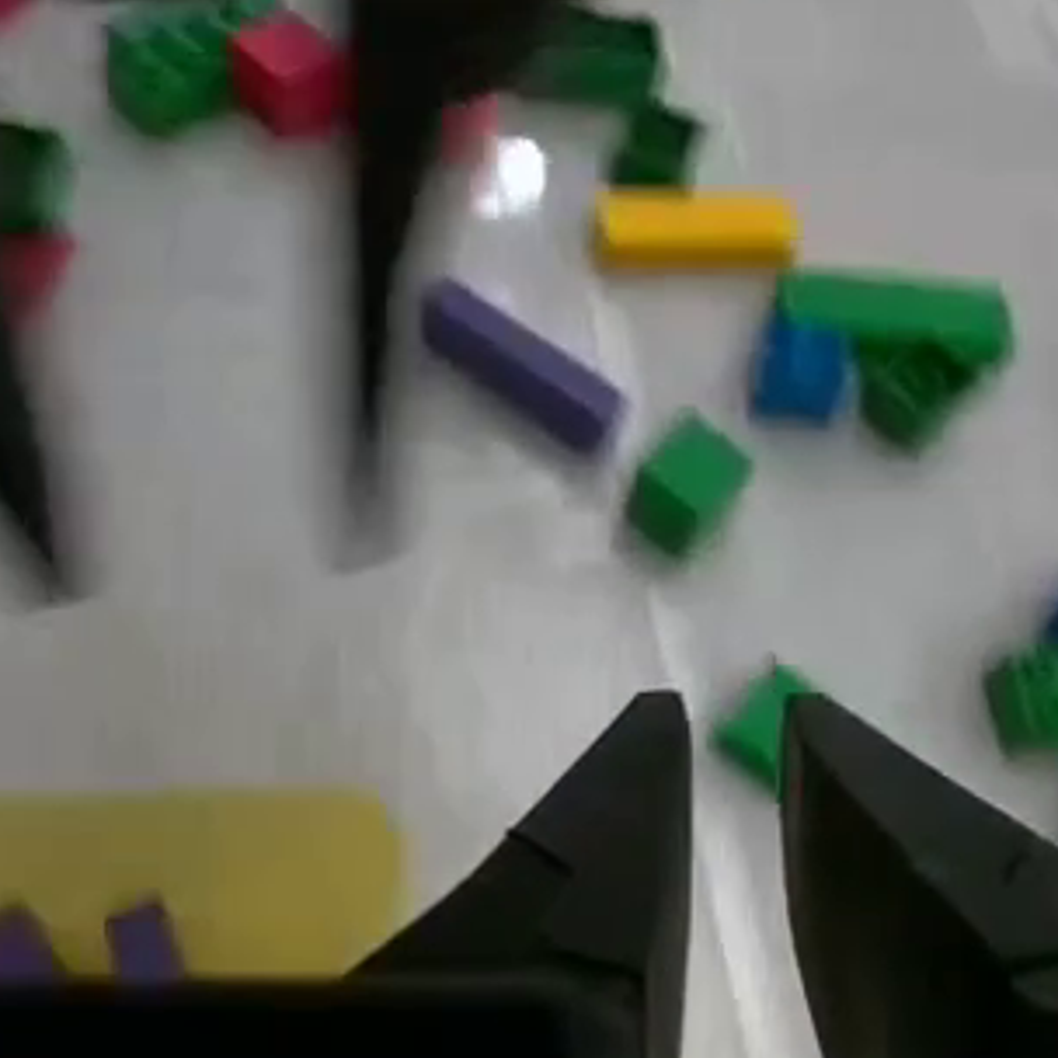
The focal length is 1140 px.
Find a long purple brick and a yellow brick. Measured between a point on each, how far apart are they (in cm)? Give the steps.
Long purple brick: pixel (495, 353), depth ≈ 38.1 cm
Yellow brick: pixel (666, 231), depth ≈ 42.6 cm
Gap across the image ≈ 8.1 cm
Depth gap = 42.6 − 38.1 = 4.5 cm
Total distance = √(gap across the image² + depth gap²) = √(8.1² + 4.5²) = 9.3 cm
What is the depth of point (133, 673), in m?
0.33
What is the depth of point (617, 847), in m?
0.07
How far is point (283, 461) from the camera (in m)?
0.37
